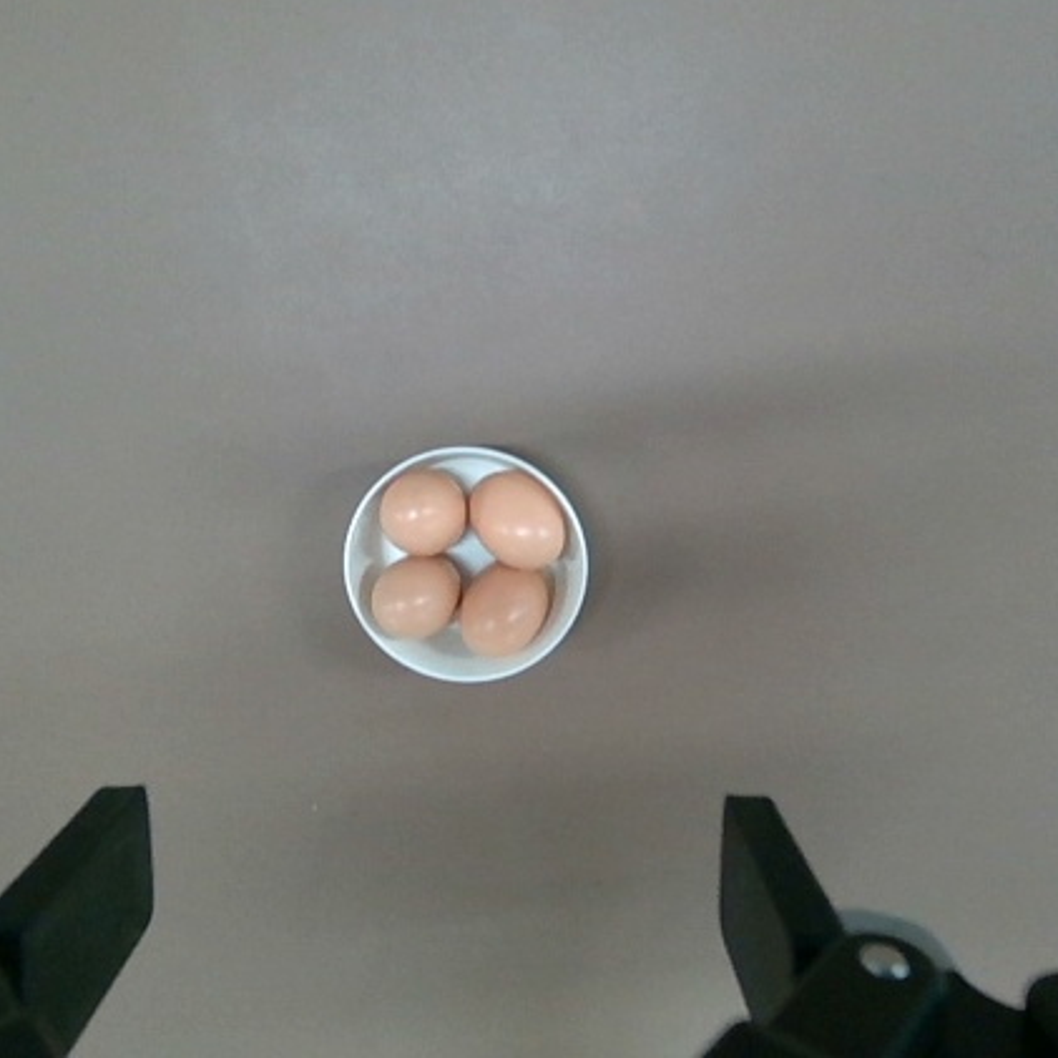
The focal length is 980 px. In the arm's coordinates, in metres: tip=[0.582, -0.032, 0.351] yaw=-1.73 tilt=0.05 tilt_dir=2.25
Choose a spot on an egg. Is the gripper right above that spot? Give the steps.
Egg: pixel (516, 518)
Going straight down, the gripper lands at: (502, 481)
Error right in the image ≈ 0.007 m
Error up in the image ≈ -0.017 m
Image right, in the arm's axes = (cos(yaw), sin(yaw)) = (cos(-1.73), sin(-1.73)) = (-0.159, -0.987)
Image up, in the arm's axes = (-sin(yaw), cos(yaw)) = (0.987, -0.159)
Move = error right × image right + error up × image up = 0.007 × (-0.159, -0.987) + (-0.017) × (0.987, -0.159) = (-0.018, -0.004) m
Target = tip + move = (0.582, -0.032) + (-0.018, -0.004) = (0.564, -0.036) m
Distance to move = √((-0.018)² + (-0.004)²) = 0.018 m
Lined up (within 0.02 m)? 0.018 < 0.02, so yes
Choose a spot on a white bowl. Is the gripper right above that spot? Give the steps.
White bowl: pixel (438, 657)
Going straight down, the gripper lands at: (502, 481)
Error right in the image ≈ -0.033 m
Error up in the image ≈ -0.090 m
Image right, in the arm's axes = (cos(yaw), sin(yaw)) = (cos(-1.73), sin(-1.73)) = (-0.159, -0.987)
Image up, in the arm's axes = (-sin(yaw), cos(yaw)) = (0.987, -0.159)
Move = error right × image right + error up × image up = -0.033 × (-0.159, -0.987) + (-0.090) × (0.987, -0.159) = (-0.084, 0.047) m
Target = tip + move = (0.582, -0.032) + (-0.084, 0.047) = (0.498, 0.015) m
Distance to move = √((-0.084)² + 0.047²) = 0.096 m
Lined up (within 0.02 m)? 0.096 ≥ 0.02, so no
